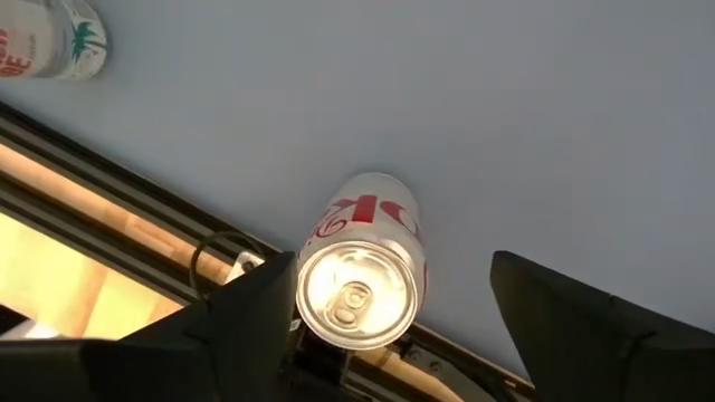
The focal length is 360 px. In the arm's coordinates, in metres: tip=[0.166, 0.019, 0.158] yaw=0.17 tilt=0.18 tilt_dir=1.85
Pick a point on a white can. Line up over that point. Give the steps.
White can: pixel (361, 260)
Spot straight below the gripper: (388, 236)
Gap right in the image ≈ -0.011 m
Gap up in the image ≈ -0.008 m
Image right, in the arm's axes = (cos(yaw), sin(yaw)) = (cos(0.17), sin(0.17)) = (0.986, 0.169)
Image up, in the arm's axes = (-sin(yaw), cos(yaw)) = (-0.169, 0.986)
Move = gap right · image right + gap up · image up = -0.011 · (0.986, 0.169) + (-0.008) · (-0.169, 0.986) = (-0.009, -0.010) m
Target = tip + move = (0.166, 0.019) + (-0.009, -0.010) = (0.157, 0.009) m
Length of the move = √((-0.009)² + (-0.010)²) = 0.013 m
Lined up before the move (within 0.02 m)? 0.013 < 0.02, so yes
